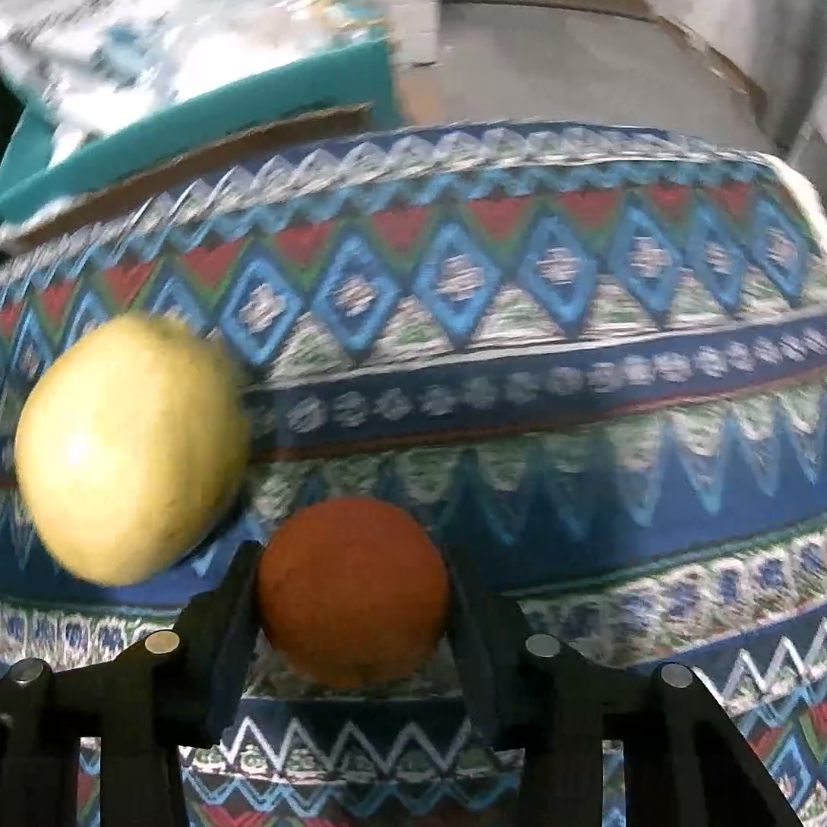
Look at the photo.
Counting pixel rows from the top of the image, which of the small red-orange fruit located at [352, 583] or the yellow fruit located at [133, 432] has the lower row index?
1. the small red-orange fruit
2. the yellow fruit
2
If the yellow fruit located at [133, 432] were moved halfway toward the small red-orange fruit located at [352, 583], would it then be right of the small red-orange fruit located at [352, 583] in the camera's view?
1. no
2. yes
1
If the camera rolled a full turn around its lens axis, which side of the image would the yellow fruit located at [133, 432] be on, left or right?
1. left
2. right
1
